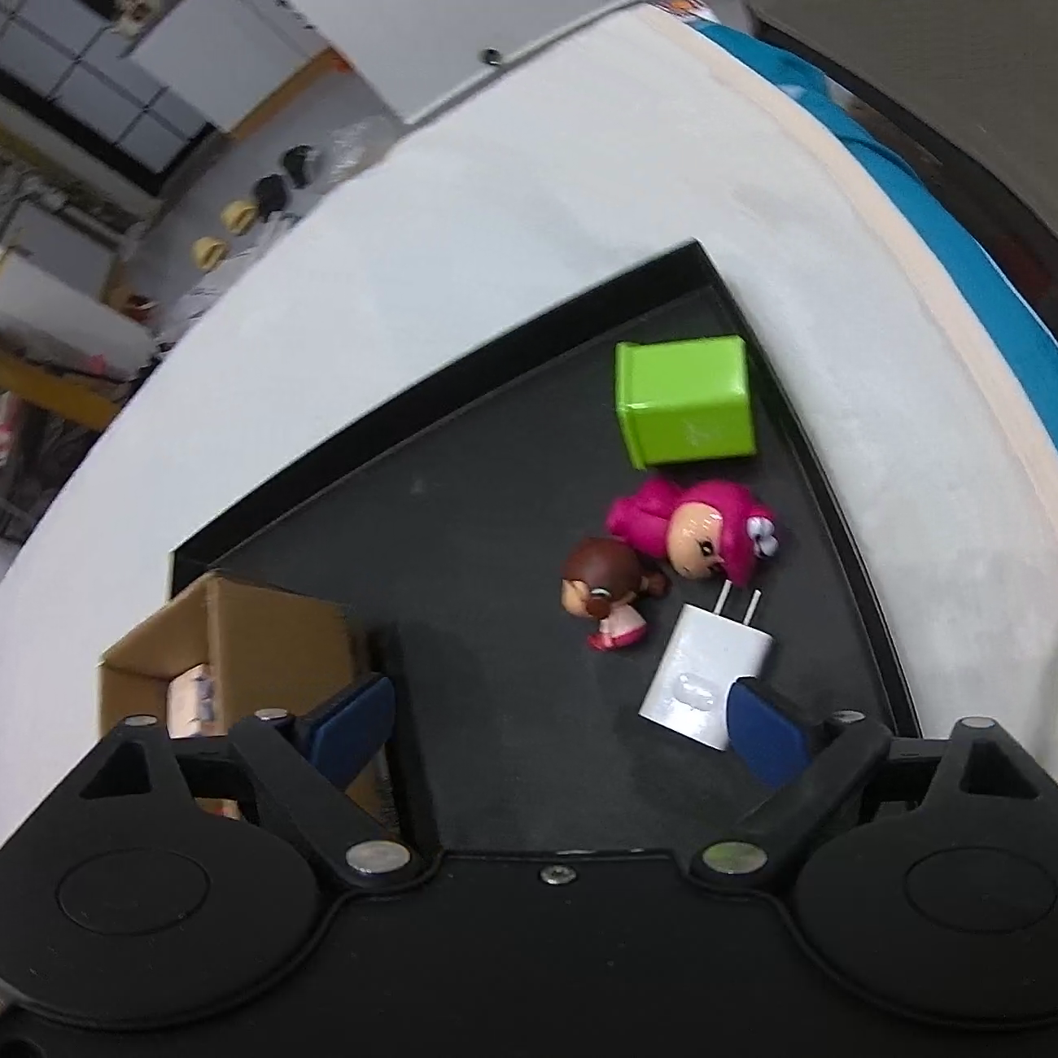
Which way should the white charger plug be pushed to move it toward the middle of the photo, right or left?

left

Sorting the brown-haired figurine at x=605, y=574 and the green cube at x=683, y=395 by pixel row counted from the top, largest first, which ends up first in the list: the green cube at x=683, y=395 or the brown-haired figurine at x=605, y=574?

the brown-haired figurine

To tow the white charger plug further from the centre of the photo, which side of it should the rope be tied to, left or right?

right

